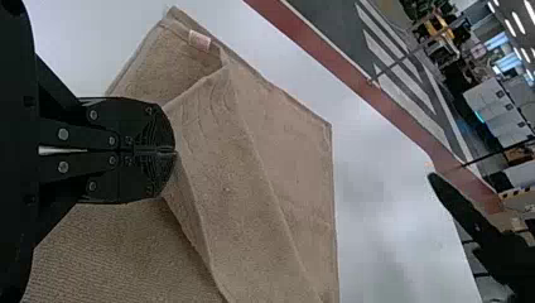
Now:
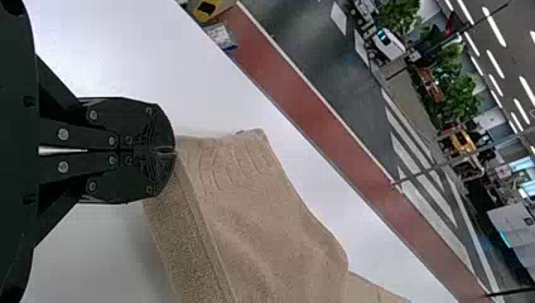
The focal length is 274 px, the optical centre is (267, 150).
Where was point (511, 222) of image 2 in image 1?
[485, 98]
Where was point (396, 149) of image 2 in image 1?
[371, 46]
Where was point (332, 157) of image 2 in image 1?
hidden
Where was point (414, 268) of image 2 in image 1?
[379, 124]
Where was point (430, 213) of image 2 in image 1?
[409, 104]
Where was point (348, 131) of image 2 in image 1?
[319, 35]
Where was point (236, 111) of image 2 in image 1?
out of view
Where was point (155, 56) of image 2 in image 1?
out of view
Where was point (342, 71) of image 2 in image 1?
out of view
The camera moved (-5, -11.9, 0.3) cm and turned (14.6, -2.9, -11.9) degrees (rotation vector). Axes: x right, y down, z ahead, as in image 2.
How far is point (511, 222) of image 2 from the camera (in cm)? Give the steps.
Match in image 1: (485, 98)
Lens distortion: small
With the camera's turn undone = (485, 98) rotated by (-14.6, 2.9, 11.9) degrees = (509, 217)
Disparity in y = 217 − 222 = -5 px, too small to triangulate
Depth ≈ 594.3 cm
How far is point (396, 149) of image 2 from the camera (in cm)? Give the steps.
Match in image 1: (371, 46)
Lens distortion: small
With the camera's turn undone = (371, 46) rotated by (-14.6, 2.9, 11.9) degrees = (393, 142)
Disparity in y = 142 − 149 = -7 px, too small to triangulate
Depth ≈ 457.2 cm
